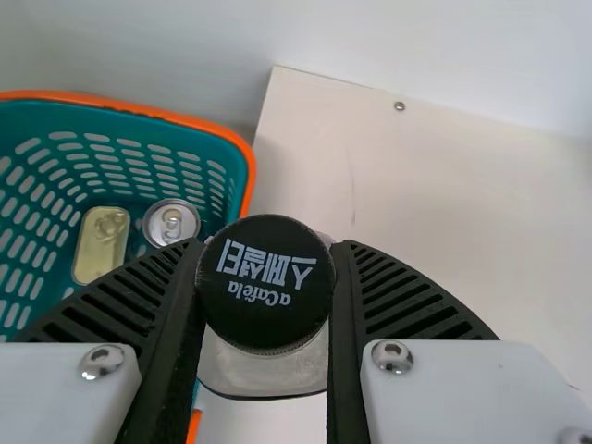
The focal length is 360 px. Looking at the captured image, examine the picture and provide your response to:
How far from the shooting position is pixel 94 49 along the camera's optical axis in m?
0.48

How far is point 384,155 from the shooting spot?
435 millimetres

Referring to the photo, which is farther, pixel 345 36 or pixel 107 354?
pixel 345 36

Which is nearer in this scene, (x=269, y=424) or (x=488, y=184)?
(x=269, y=424)

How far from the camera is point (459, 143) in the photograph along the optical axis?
0.46 m

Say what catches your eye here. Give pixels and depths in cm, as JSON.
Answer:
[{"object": "gold oblong tin", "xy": [102, 243], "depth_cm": 43.9}, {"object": "silver-topped can", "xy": [171, 224], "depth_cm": 35.4}, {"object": "round black cap", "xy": [265, 283], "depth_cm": 10.0}]

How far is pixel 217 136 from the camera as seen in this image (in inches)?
14.12

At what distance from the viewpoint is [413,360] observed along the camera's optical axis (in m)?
0.07

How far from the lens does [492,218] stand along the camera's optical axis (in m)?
0.42

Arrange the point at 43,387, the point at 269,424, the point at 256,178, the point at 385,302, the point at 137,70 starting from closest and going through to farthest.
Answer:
the point at 43,387
the point at 385,302
the point at 269,424
the point at 256,178
the point at 137,70

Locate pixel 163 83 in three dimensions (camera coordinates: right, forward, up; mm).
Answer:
(-191, 517, 191)

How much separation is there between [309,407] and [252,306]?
268mm

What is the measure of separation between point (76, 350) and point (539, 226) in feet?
1.61

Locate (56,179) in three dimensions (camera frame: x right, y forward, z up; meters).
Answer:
(-0.284, 0.425, 0.043)

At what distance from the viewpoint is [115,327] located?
81 mm

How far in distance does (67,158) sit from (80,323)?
40.7 centimetres

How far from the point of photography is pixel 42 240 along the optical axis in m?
0.42

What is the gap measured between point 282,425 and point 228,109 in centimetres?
42.5
